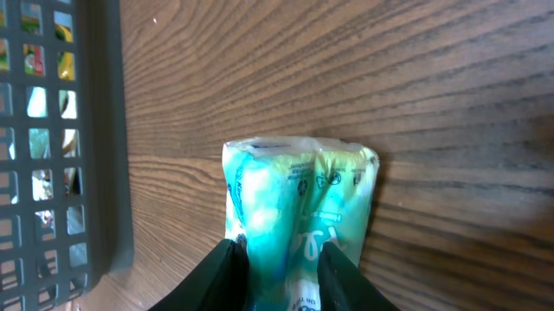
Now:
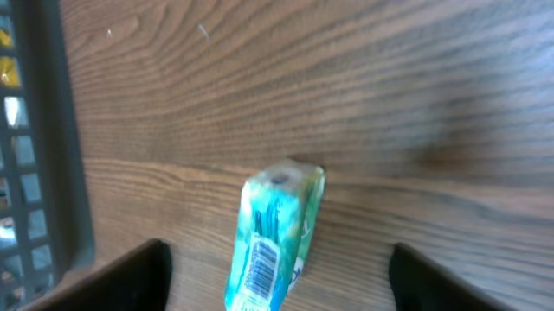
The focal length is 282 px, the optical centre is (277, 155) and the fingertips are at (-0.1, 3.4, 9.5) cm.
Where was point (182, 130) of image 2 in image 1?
[215, 117]
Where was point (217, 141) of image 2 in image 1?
[252, 126]
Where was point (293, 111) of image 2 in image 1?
[349, 74]
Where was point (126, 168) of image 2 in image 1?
[163, 165]
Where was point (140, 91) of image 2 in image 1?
[178, 78]
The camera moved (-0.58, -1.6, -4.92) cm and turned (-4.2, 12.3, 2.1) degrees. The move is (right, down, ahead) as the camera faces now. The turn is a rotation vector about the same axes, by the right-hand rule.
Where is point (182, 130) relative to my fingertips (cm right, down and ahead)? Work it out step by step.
Match in image 1: (215, 117)
Lens distortion: small
Without the rotation = (215, 117) rotated by (4.2, -12.3, -2.1) degrees = (144, 96)
Parallax in x = 144 - 182 = -38 px
Pixels from centre = 144 - 277 = -133 px
Depth = (focal length × move right - pixels from centre × move ahead) / parallax = (282 × (-0.58) - (-133) × (-4.92)) / (-38) = (-163.56 - 654.36) / (-38) = -817.92 / (-38) = 21.5 cm
Right of the camera = (x - centre x) × depth / focal length = (182 - 277) × 21.5 / 282 = -7.2 cm
Down from the camera = (y - centre y) × depth / focal length = (130 - 155) × 21.5 / 282 = -1.9 cm
From the fingertips = (right, down, depth) - fingertips = (-7.2, -1.9, 21.5) - (-0.1, 3.4, 9.5) = (-7.1, -5.3, 12.0) cm
If I closed now, would that point be between the fingertips? no
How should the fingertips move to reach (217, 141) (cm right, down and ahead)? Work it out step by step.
Match in image 1: (252, 126)
Lens distortion: small
Without the rotation = (252, 126) rotated by (4.2, -12.3, -2.1) degrees = (187, 105)
Parallax in y = 105 - 141 = -36 px
Pixels from centre = 105 - 155 = -50 px
Depth = (focal length × move down - pixels from centre × move ahead) / parallax = (282 × (-1.6) - (-50) × (-4.92)) / (-36) = (-451.2 - 246) / (-36) = -697.2 / (-36) = 19.4 cm
Right of the camera = (x - centre x) × depth / focal length = (217 - 277) × 19.4 / 282 = -4.1 cm
Down from the camera = (y - centre y) × depth / focal length = (141 - 155) × 19.4 / 282 = -1.0 cm
From the fingertips = (right, down, depth) - fingertips = (-4.1, -1.0, 19.4) - (-0.1, 3.4, 9.5) = (-4.0, -4.4, 9.9) cm
If I closed now, would that point be between the fingertips? no
